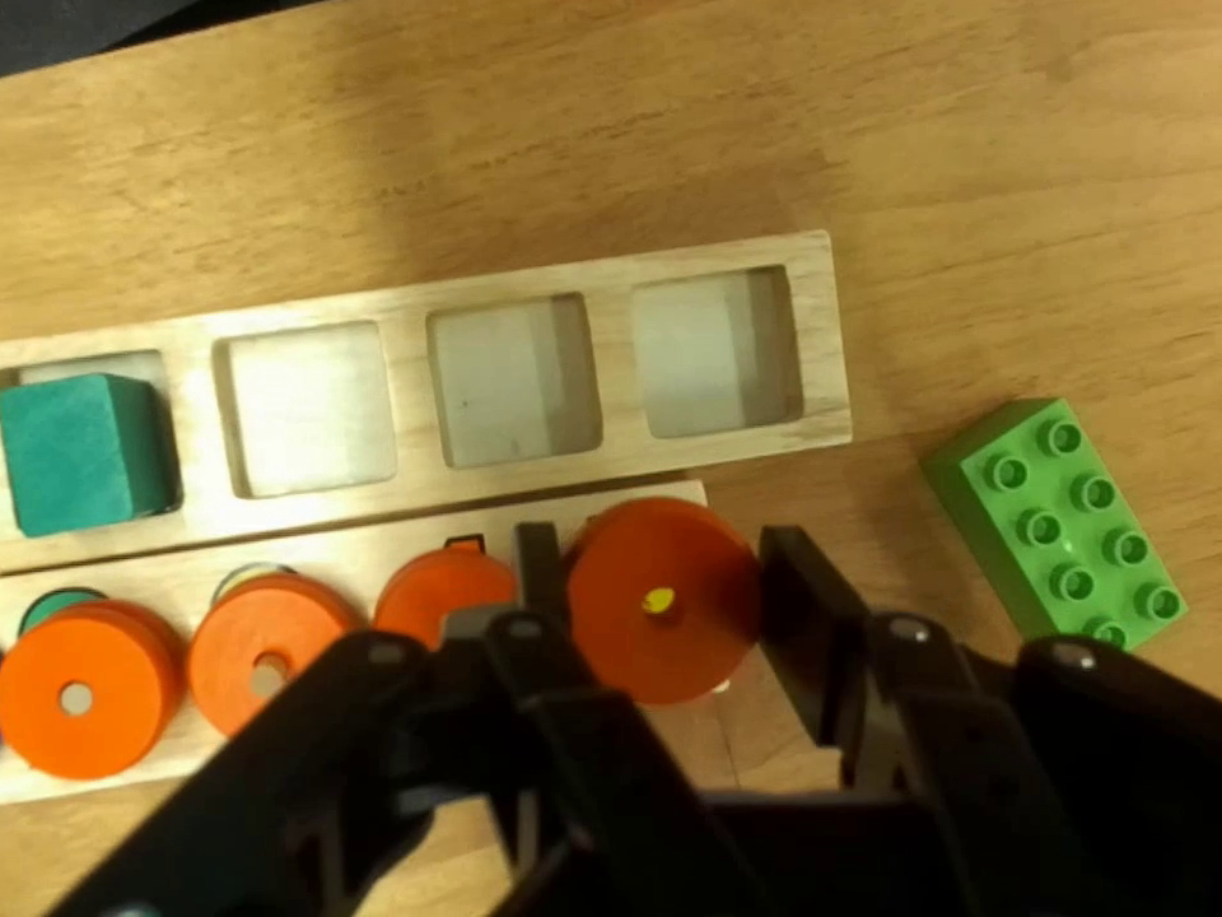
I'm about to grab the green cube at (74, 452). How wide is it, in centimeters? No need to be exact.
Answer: ~3 centimeters
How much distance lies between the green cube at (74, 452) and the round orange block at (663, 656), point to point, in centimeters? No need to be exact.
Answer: ~13 centimeters
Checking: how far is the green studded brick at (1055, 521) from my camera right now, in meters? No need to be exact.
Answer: ~0.22 meters
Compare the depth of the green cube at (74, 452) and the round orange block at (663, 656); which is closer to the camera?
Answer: The round orange block
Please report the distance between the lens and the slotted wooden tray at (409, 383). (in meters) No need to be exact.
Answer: ~0.22 meters
